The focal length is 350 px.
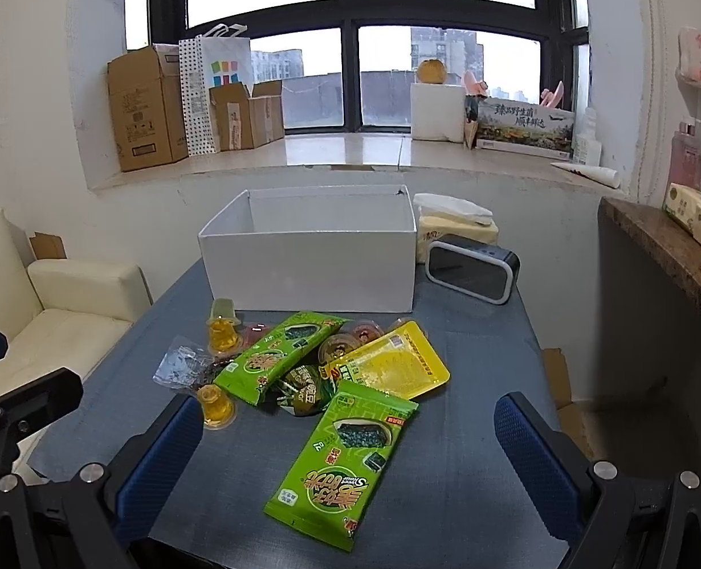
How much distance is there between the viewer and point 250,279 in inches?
17.96

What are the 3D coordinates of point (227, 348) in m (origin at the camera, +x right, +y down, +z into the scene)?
(-0.154, 0.080, 0.413)

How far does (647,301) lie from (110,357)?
118.5 cm

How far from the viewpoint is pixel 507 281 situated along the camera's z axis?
44.6 cm

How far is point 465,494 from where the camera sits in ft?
0.81

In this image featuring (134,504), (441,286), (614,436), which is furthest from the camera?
(614,436)

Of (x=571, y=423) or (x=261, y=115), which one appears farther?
(x=261, y=115)

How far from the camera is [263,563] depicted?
20.0 centimetres

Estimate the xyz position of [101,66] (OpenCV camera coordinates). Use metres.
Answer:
(-0.772, -0.693, 0.731)

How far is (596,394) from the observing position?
900 millimetres

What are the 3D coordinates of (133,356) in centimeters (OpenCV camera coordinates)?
(-29.1, 9.5, 40.0)

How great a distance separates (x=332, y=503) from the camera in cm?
23.3

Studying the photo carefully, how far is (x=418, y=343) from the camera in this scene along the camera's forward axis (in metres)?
0.36

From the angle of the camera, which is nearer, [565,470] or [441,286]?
[565,470]

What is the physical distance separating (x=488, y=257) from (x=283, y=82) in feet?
3.49

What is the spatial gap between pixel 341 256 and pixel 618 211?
570mm

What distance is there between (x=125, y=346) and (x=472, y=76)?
3.810 feet

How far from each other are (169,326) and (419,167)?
1.773ft

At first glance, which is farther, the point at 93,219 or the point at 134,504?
the point at 93,219

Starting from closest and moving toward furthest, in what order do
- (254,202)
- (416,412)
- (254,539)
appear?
(254,539)
(416,412)
(254,202)

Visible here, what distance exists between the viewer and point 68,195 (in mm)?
833

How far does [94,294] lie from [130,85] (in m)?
0.66

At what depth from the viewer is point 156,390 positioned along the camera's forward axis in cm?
35.0
